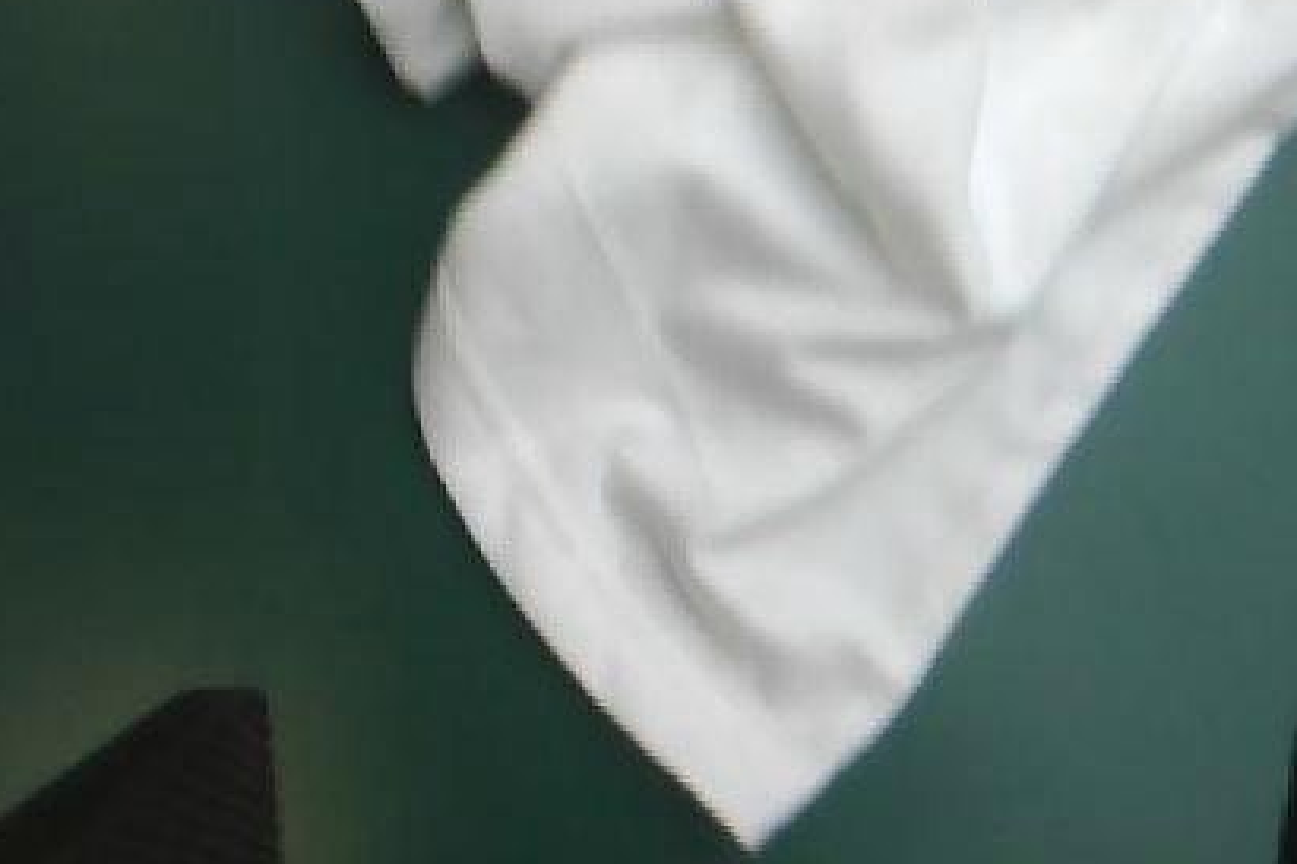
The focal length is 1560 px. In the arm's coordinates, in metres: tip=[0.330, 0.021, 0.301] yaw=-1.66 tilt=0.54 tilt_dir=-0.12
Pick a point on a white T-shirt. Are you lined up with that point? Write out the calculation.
White T-shirt: pixel (912, 20)
Going straight down, the gripper lands at: (776, 708)
Offset right in the picture: about 0.036 m
Offset up in the picture: about 0.157 m
Picture right, in the arm's axes = (cos(yaw), sin(yaw)) = (cos(-1.66), sin(-1.66)) = (-0.089, -0.996)
Picture up, in the arm's axes = (-sin(yaw), cos(yaw)) = (0.996, -0.089)
Move = offset right * picture right + offset up * picture up = 0.036 * (-0.089, -0.996) + 0.157 * (0.996, -0.089) = (0.153, -0.050) m
New position = tip + move = (0.330, 0.021) + (0.153, -0.050) = (0.483, -0.029) m
Length of the move = sqrt(0.153^2 + (-0.050)^2) = 0.161 m
Lined up (within 0.02 m)? 0.161 >= 0.02, so no
